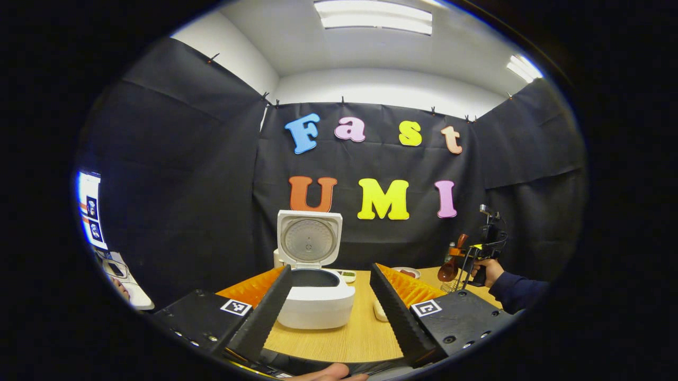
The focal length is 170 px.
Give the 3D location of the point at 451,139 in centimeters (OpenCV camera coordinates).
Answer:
(90.8, -49.5, 108.5)

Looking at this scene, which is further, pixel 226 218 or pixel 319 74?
pixel 319 74

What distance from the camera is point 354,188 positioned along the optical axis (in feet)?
3.596

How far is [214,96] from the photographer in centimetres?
59.5

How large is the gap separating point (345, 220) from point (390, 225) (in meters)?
0.296

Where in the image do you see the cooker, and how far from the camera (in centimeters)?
[317,296], 33.7 centimeters

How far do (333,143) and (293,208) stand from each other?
568 mm

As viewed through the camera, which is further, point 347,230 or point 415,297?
point 347,230

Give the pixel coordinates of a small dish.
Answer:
(407, 273)

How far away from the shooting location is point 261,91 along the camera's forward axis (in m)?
1.439

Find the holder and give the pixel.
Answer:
[447,287]

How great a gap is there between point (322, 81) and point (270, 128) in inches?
45.94

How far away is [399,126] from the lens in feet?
3.721

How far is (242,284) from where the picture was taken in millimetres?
92

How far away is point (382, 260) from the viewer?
3.274ft

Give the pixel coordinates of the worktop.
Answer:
[360,333]

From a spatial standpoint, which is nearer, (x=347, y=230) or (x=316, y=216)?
(x=316, y=216)

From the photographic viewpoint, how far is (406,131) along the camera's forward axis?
1.126 metres

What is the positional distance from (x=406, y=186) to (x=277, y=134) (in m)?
1.004

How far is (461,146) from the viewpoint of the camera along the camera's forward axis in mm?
1074

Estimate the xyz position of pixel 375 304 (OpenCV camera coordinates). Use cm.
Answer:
(13.6, 47.3, 49.7)
